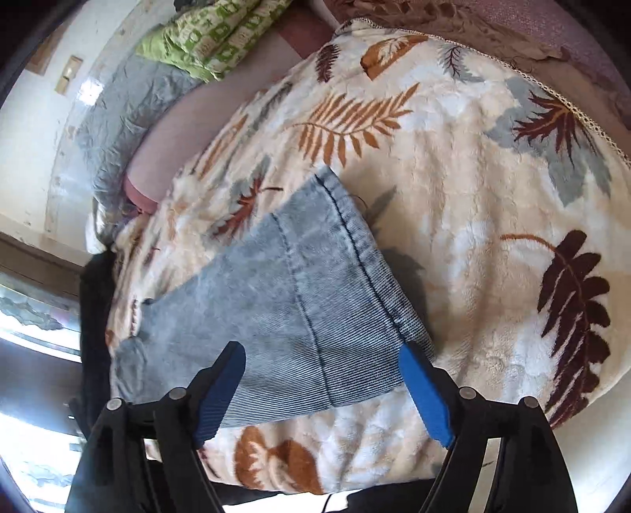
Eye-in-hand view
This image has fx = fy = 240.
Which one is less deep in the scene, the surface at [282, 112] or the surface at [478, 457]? surface at [478, 457]
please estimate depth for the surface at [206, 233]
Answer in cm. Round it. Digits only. 32
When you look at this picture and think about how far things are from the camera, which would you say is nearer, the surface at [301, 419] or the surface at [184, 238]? surface at [301, 419]
